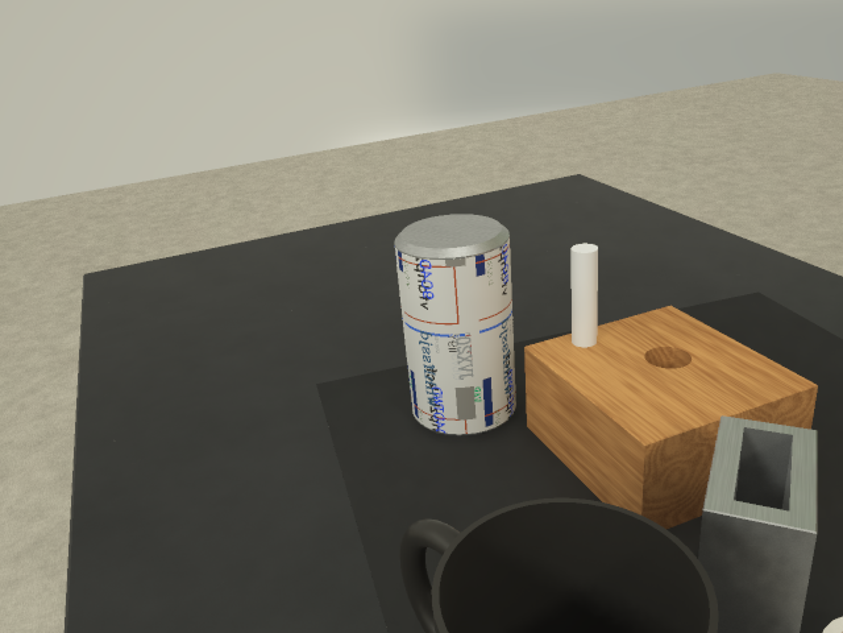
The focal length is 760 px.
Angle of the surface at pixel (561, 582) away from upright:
2°
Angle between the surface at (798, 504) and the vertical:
90°
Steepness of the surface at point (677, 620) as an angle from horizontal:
88°
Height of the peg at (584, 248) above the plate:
5.7cm
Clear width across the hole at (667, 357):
2.5cm
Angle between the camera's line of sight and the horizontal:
25°
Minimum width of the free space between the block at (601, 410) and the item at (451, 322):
1.0cm
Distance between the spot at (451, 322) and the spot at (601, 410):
9.7cm
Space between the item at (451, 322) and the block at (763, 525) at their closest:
14.1cm
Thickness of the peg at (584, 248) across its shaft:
1.4cm
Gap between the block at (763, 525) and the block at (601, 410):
2.0cm
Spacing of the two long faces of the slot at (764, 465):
1.8cm
